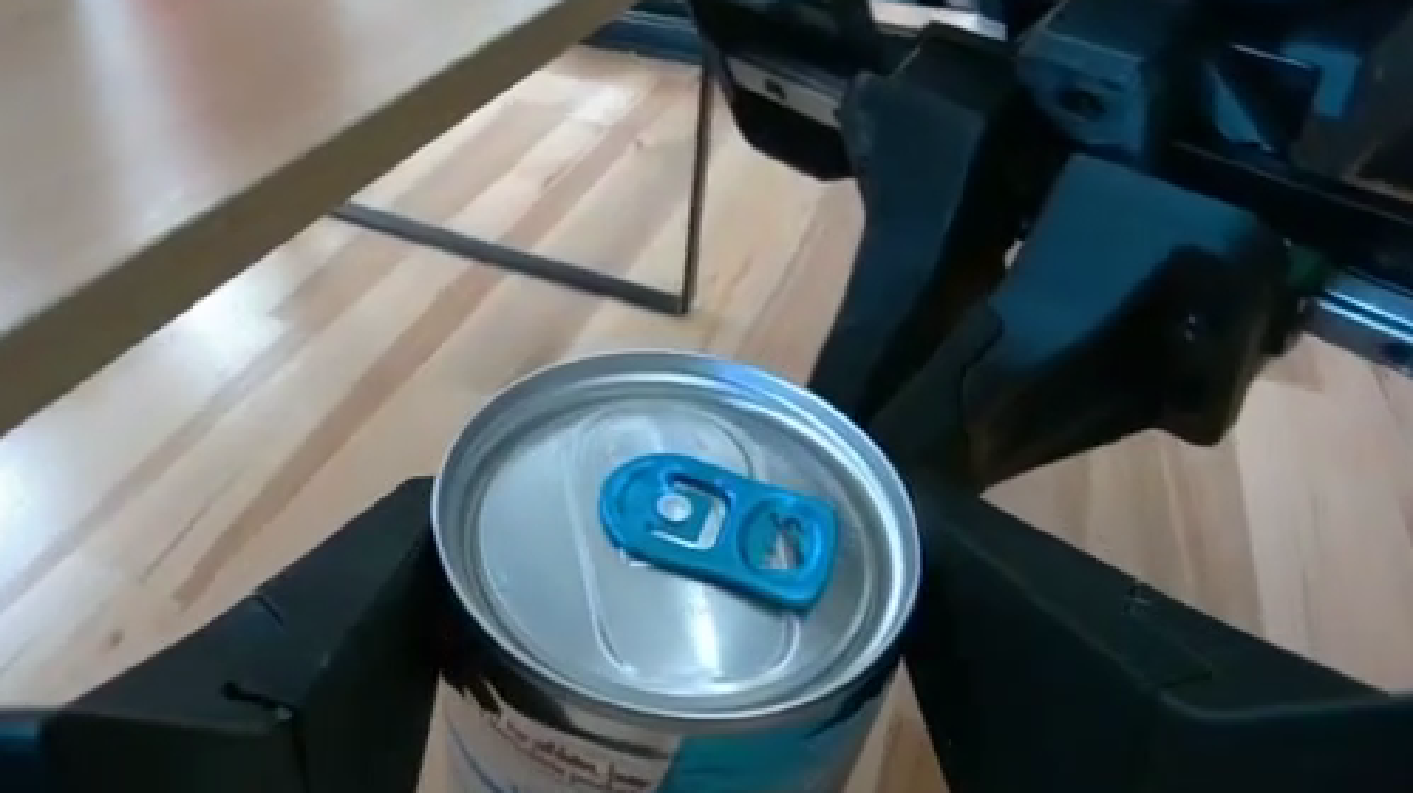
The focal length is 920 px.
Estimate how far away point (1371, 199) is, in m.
0.13
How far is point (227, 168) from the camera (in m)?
0.13
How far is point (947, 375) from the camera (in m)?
0.14
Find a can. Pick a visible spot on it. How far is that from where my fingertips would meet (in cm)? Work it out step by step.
Where the fingertips would meet: pixel (669, 523), depth ≈ 11.0 cm
Can: pixel (675, 525), depth ≈ 9.5 cm
Ahead = object depth − fingertip depth = 9.5 − 11.0 = -1.5 cm
Right of the fingertips ≈ -0.1 cm
Down from the fingertips ≈ -0.2 cm
Total distance = √(ahead² + right² + down²) = √((-1.5)² + (-0.1)² + (-0.2)²) = 1.5 cm
